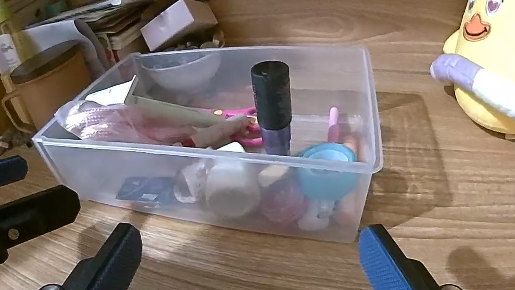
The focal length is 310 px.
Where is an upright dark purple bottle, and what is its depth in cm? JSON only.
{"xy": [273, 110], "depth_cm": 21.0}
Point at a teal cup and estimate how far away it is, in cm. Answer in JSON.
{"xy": [328, 173], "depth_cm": 15.8}
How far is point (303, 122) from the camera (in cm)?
30.9
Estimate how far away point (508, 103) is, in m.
0.178
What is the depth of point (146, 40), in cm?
35.6
